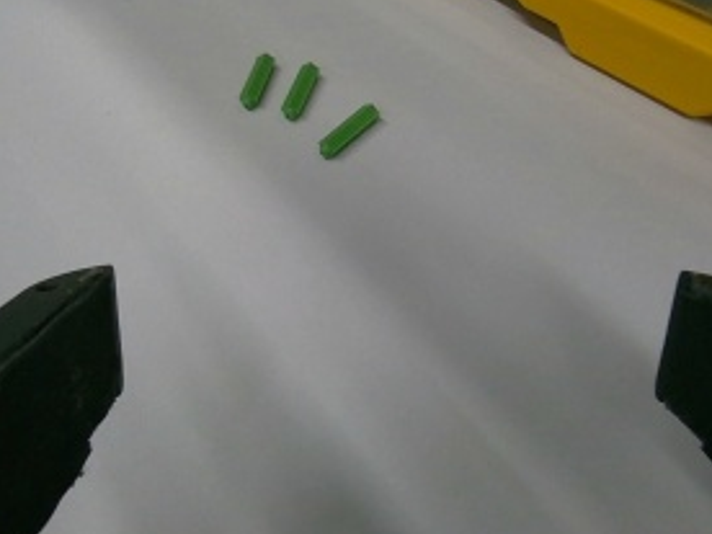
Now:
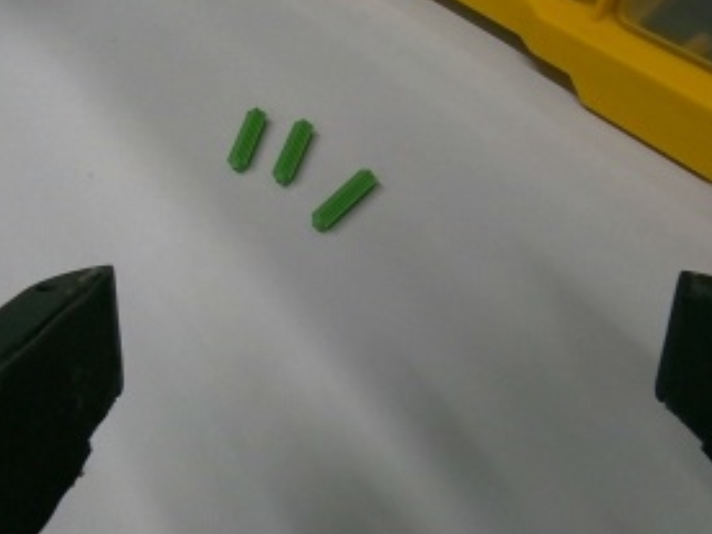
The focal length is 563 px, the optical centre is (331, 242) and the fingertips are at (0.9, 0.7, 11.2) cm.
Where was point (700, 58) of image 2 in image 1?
[681, 1]
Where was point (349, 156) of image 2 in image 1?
[353, 94]
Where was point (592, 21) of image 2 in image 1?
out of view
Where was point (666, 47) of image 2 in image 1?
out of view
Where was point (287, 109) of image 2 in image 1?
[294, 56]
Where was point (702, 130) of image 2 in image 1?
[682, 67]
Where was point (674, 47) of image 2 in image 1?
out of view
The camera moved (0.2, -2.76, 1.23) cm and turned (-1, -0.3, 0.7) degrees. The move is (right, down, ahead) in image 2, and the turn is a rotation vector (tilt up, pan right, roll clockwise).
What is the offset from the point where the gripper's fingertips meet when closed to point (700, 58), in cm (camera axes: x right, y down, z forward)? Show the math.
Match in image 1: (681, 1)
Lens distortion: small
With the camera's turn undone = (681, 1) rotated by (1, 0.3, -0.7) degrees = (685, -16)
Parallax in y = -16 - 58 = -74 px
Pixels from centre = -16 - 242 = -258 px
Depth = (focal length · move down - pixels from centre · move ahead) / parallax = (563 · (-2.76) - (-258) · 1.23) / (-74) = (-1553.88 - (-317.34)) / (-74) = -1236.54 / (-74) = 16.7 cm
Right of the camera = (x - centre x) · depth / focal length = (700 - 331) · 16.7 / 563 = 10.9 cm
Down from the camera = (y - centre y) · depth / focal length = (58 - 242) · 16.7 / 563 = -5.5 cm
Offset = (right, down, depth) - fingertips = (10.9, -5.5, 16.7) - (0.9, 0.7, 11.2) = (10.0, -6.2, 5.5) cm
Is that point where the fingertips would close? no
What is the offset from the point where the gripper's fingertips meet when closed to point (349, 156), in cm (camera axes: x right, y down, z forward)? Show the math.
Match in image 1: (353, 94)
Lens distortion: small
With the camera's turn undone = (353, 94) rotated by (1, 0.3, -0.7) degrees = (354, 83)
Parallax in y = 83 - 156 = -73 px
Pixels from centre = 83 - 242 = -159 px
Depth = (focal length · move down - pixels from centre · move ahead) / parallax = (563 · (-2.76) - (-159) · 1.23) / (-73) = (-1553.88 - (-195.57)) / (-73) = -1358.31 / (-73) = 18.6 cm
Right of the camera = (x - centre x) · depth / focal length = (349 - 331) · 18.6 / 563 = 0.6 cm
Down from the camera = (y - centre y) · depth / focal length = (156 - 242) · 18.6 / 563 = -2.8 cm
Offset = (right, down, depth) - fingertips = (0.6, -2.8, 18.6) - (0.9, 0.7, 11.2) = (-0.3, -3.5, 7.4) cm
Is that point where the fingertips would close? no
